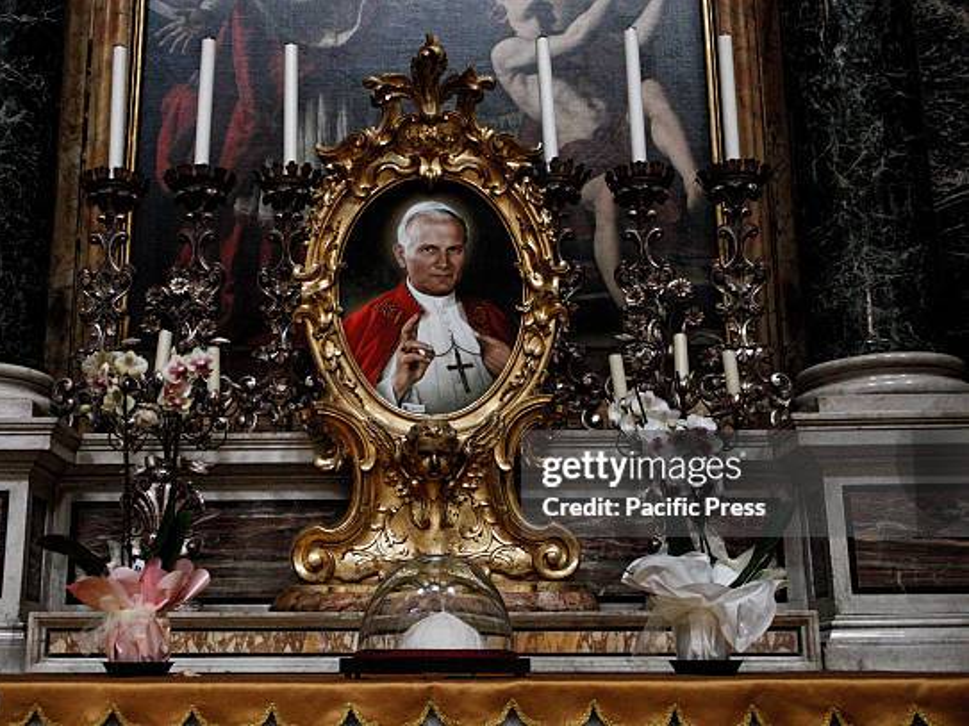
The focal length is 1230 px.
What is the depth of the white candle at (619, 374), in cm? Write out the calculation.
Opposite edges: (614, 353), (621, 399)
True size ≈ 16.0 cm
Size in the image = √((621 − 614)² + (399 − 353)²) = 47 px
Depth = focal length × true size ÷ size in the image = 1230 × 16.0 ÷ 47 = 418.7 cm
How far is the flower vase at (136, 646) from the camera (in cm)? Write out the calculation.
Opposite edges: (100, 639), (170, 639)
True size ≈ 16.9 cm
Size in the image = 170 − 100 = 70 px
Depth = focal length × true size ÷ size in the image = 1230 × 16.9 ÷ 70 = 297.0 cm
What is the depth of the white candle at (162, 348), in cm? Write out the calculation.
Opposite edges: (165, 329), (159, 372)
True size ≈ 15.4 cm
Size in the image = √((165 − 159)² + (372 − 329)²) = 43 px
Depth = focal length × true size ÷ size in the image = 1230 × 15.4 ÷ 43 = 440.5 cm
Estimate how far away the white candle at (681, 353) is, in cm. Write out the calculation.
Opposite edges: (679, 332), (683, 380)
True size ≈ 16.6 cm
Size in the image = √((683 − 679)² + (380 − 332)²) = 48 px
Depth = focal length × true size ÷ size in the image = 1230 × 16.6 ÷ 48 = 425.4 cm
